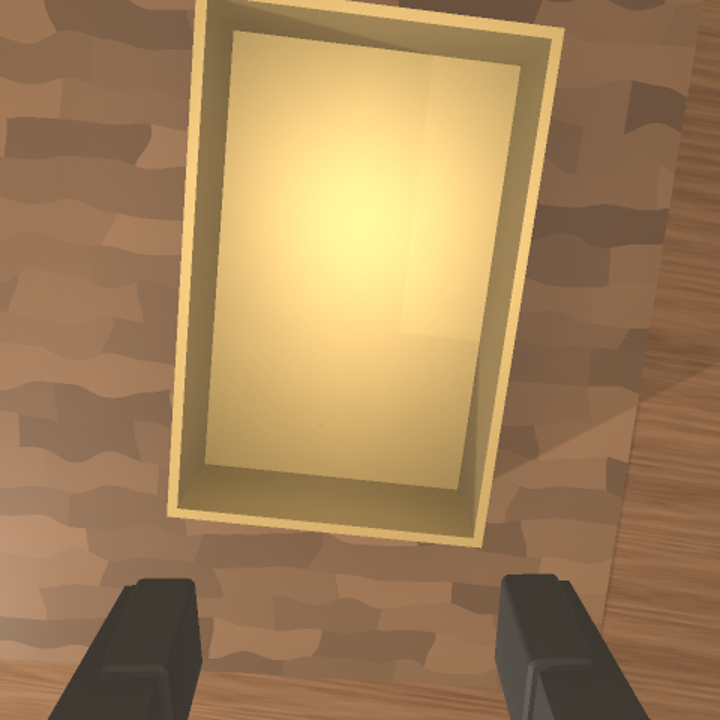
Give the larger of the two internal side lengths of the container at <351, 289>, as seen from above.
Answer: 5in
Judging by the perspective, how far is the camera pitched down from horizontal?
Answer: 78 deg
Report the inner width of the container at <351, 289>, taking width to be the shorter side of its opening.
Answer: 3in
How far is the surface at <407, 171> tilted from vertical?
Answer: 90 deg
